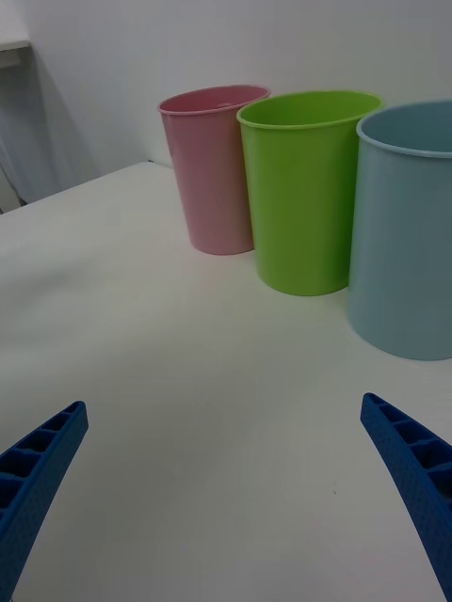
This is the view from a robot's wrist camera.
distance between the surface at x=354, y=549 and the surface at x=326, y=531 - 2 centimetres.
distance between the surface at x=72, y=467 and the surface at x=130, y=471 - 6 centimetres.
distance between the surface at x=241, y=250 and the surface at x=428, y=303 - 32 centimetres.
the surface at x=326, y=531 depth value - 28 centimetres.
